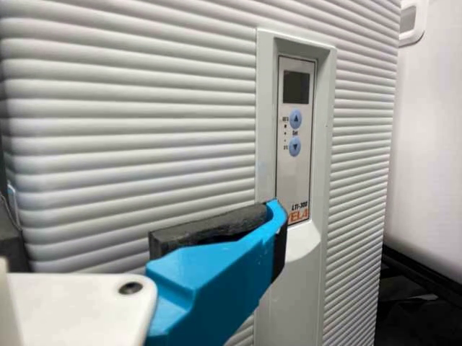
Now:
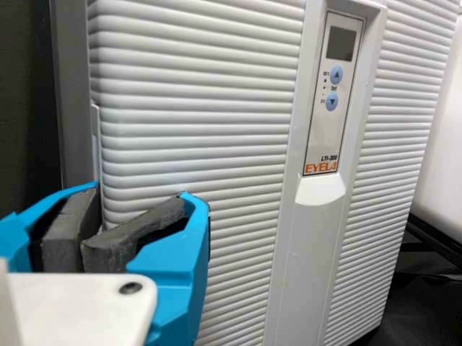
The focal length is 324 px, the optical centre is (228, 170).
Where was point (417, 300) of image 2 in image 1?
[401, 332]
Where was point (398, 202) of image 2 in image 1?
[371, 238]
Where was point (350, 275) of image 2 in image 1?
[336, 327]
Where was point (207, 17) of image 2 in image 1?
[150, 72]
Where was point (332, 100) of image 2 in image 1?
[295, 145]
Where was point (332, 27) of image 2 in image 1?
[285, 72]
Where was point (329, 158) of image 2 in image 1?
[300, 205]
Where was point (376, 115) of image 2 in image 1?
[339, 154]
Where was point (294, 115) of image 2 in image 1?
[258, 166]
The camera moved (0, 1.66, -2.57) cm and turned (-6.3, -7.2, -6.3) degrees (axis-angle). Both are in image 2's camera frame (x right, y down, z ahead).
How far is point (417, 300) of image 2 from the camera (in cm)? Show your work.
Match in image 1: (401, 332)
Lens distortion: small
With the camera's turn undone = (401, 332) rotated by (6.3, 7.2, 6.3) degrees = (428, 320)
Parallax in y = 320 - 300 = 20 px
Pixels from centre = 320 - 170 = 150 px
Depth = (focal length * move down - pixels from centre * move ahead) / parallax = (324 * 1.66 - 150 * (-2.57)) / 20 = (537.84 - (-385.5)) / 20 = 923.34 / 20 = 46.2 cm
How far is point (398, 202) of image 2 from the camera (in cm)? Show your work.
Match in image 1: (371, 238)
Lens distortion: small
With the camera's turn undone = (371, 238) rotated by (6.3, 7.2, 6.3) degrees = (412, 223)
Parallax in y = 223 - 202 = 21 px
Pixels from centre = 223 - 170 = 53 px
Depth = (focal length * move down - pixels from centre * move ahead) / parallax = (324 * 1.66 - 53 * (-2.57)) / 21 = (537.84 - (-136.21)) / 21 = 674.05 / 21 = 32.1 cm
